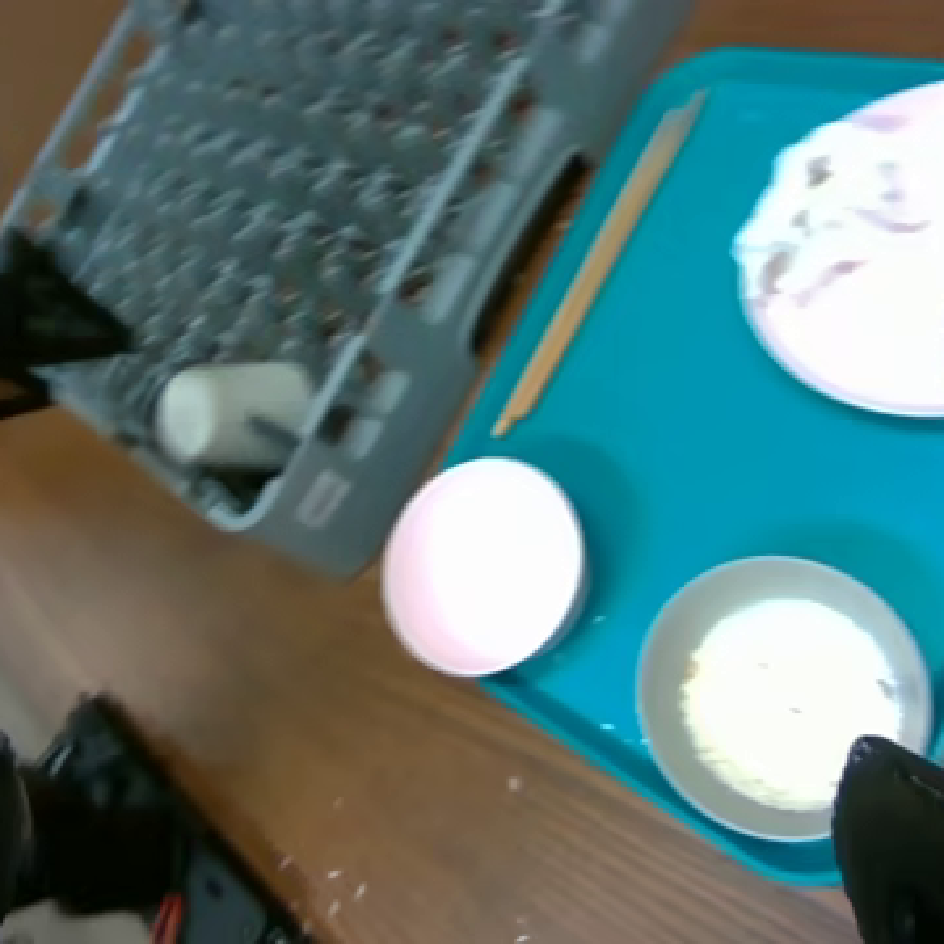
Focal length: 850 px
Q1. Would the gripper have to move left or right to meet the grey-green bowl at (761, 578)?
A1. right

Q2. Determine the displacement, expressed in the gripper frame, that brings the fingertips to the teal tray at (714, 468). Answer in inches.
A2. right by 6.1, down by 4.7, forward by 13.7

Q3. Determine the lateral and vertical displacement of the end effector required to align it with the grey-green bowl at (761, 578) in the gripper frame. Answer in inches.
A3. right by 6.2, down by 5.6

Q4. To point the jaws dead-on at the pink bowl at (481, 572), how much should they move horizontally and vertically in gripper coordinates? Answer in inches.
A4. right by 1.2, down by 7.4

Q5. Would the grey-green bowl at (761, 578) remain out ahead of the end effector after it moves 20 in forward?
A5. no

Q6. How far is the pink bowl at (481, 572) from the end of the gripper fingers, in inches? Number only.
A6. 15.8

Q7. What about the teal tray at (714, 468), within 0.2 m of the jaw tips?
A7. no

